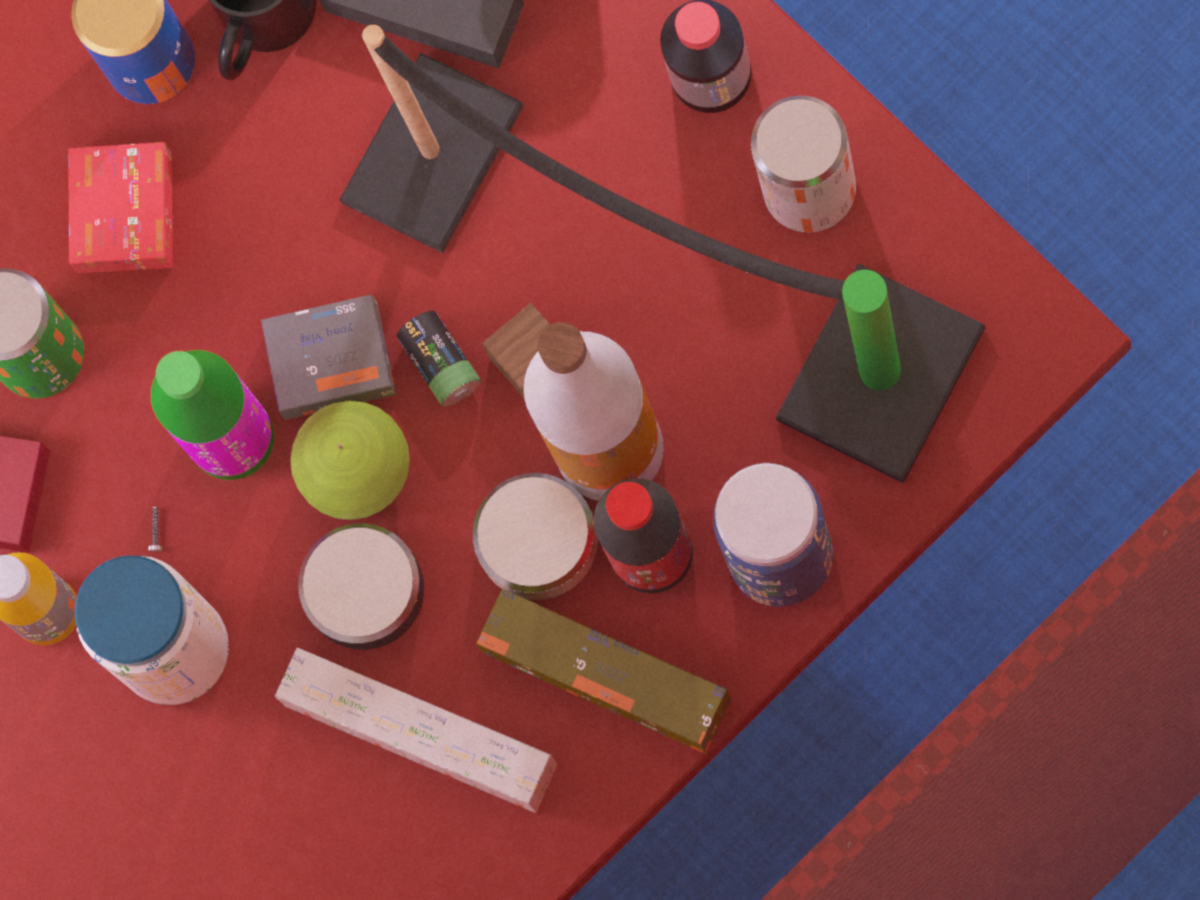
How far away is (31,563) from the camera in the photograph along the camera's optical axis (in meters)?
3.129

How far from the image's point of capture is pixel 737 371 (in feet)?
10.527

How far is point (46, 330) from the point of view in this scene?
3150 mm

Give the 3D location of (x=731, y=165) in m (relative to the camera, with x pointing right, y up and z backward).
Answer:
(0.094, 0.203, -3.243)

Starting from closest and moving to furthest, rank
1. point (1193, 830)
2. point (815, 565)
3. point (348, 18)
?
point (815, 565)
point (348, 18)
point (1193, 830)

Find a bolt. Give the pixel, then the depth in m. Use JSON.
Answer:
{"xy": [155, 532], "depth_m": 3.222}

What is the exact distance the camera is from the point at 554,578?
10.347 feet

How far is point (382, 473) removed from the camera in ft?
10.345

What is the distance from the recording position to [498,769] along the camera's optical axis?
3120 mm

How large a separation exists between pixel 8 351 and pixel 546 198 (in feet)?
1.319

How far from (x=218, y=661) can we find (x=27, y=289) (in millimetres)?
290

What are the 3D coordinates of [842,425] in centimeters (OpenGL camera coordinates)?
(16.9, 1.7, -317.7)

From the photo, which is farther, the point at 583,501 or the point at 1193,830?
the point at 1193,830

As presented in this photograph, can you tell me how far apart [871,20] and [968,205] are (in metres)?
0.826

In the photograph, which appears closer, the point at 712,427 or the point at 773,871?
the point at 712,427

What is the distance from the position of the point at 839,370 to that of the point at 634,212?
199 millimetres

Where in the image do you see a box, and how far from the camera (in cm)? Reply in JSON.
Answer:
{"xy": [604, 671], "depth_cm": 313.0}

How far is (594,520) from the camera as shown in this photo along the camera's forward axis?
307.7 cm

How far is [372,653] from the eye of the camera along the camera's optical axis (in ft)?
10.472
